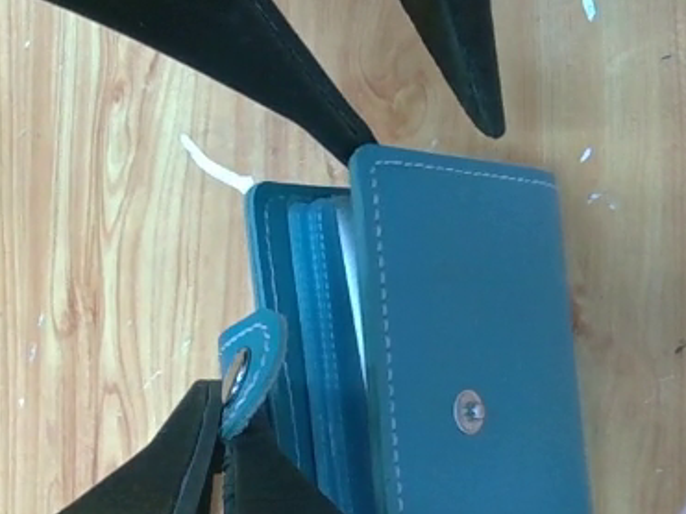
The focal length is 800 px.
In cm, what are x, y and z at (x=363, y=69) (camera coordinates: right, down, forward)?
(0.5, -5.2, 22.5)

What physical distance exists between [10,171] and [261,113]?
91 millimetres

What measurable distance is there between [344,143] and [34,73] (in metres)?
0.15

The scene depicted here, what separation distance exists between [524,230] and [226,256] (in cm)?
9.0

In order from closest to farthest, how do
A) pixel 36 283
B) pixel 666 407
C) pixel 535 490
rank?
pixel 535 490 < pixel 666 407 < pixel 36 283

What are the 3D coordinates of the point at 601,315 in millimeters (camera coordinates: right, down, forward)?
(62, 15, 201)

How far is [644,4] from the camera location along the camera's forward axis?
0.20m

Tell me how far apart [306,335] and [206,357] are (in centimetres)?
7.8

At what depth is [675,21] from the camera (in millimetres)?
203

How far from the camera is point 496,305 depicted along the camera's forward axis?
169mm

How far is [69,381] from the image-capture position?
0.797 ft

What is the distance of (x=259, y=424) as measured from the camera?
11.9cm

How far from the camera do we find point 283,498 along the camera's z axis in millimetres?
89

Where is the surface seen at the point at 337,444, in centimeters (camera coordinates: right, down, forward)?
(-0.1, 3.7, 15.6)

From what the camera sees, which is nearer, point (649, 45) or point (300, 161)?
point (649, 45)

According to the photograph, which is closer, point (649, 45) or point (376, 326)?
point (376, 326)

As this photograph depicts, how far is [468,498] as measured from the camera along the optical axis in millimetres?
154

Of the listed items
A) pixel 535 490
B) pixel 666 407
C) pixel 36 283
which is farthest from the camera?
pixel 36 283

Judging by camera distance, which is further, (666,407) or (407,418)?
(666,407)

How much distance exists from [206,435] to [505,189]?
9.6 centimetres

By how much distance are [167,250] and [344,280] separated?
3.52 inches

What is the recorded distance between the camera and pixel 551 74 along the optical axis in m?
0.21

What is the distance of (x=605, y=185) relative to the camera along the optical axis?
0.20 metres
